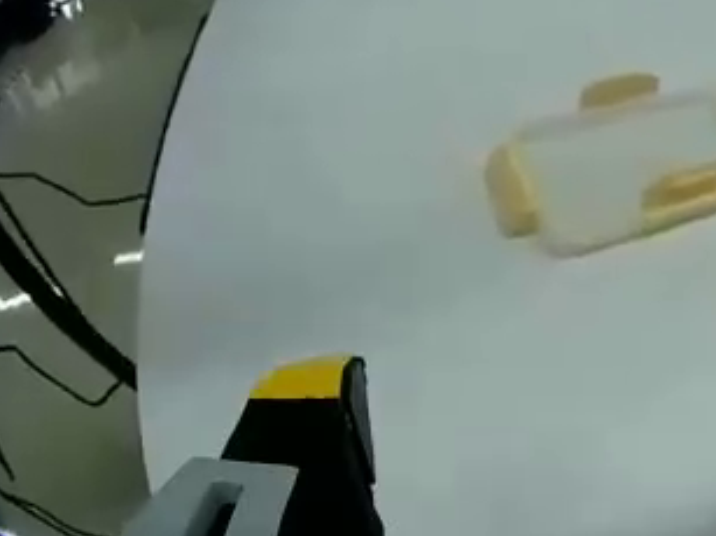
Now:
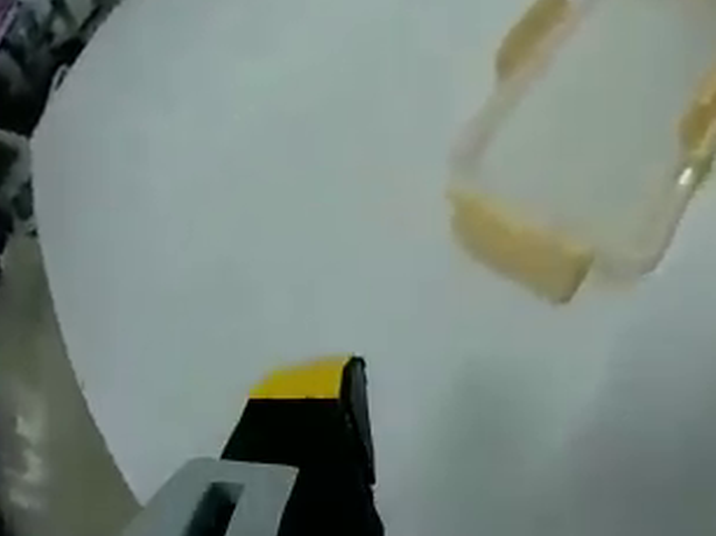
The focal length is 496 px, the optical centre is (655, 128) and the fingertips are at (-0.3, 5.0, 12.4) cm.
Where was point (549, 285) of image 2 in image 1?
[506, 221]
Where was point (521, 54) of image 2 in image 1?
[603, 101]
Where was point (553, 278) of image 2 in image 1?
[510, 218]
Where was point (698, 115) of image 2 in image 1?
[666, 191]
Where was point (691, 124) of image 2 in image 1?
[656, 193]
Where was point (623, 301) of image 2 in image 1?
[546, 264]
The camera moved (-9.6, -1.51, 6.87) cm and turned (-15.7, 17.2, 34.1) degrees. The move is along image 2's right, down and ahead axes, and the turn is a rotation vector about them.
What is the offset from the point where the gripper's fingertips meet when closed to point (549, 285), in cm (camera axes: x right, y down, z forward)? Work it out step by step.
In image 1: (506, 221)
Lens distortion: small
Corrected for the turn = (506, 221) rotated by (15.7, -17.2, -34.1) degrees = (390, 213)
Disparity in x = 390 - 549 = -159 px
Pixels from centre = 390 - 655 = -265 px
Depth = (focal length × move right - pixels from centre × move ahead) / disparity = (496 × (-9.6) - (-265) × 6.87) / (-159) = (-4761.6 - (-1820.55)) / (-159) = -2941.05 / (-159) = 18.5 cm
Right of the camera ≈ -4.2 cm
Down from the camera ≈ 6.2 cm
Offset = (right, down, depth) - fingertips = (-4.2, 6.2, 18.5) - (-0.3, 5.0, 12.4) = (-3.9, 1.2, 6.1) cm
Between the fingers? no
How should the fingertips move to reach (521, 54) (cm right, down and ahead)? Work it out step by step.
In image 1: (603, 101)
Lens distortion: small
Corrected for the turn = (603, 101) rotated by (15.7, -17.2, -34.1) degrees = (395, 45)
Disparity in x = 395 - 521 = -126 px
Pixels from centre = 395 - 655 = -260 px
Depth = (focal length × move right - pixels from centre × move ahead) / disparity = (496 × (-9.6) - (-260) × 6.87) / (-126) = (-4761.6 - (-1786.2)) / (-126) = -2975.4 / (-126) = 23.6 cm
Right of the camera ≈ -6.6 cm
Down from the camera ≈ -3.6 cm
Offset = (right, down, depth) - fingertips = (-6.6, -3.6, 23.6) - (-0.3, 5.0, 12.4) = (-6.3, -8.6, 11.2) cm
Between the fingers? no
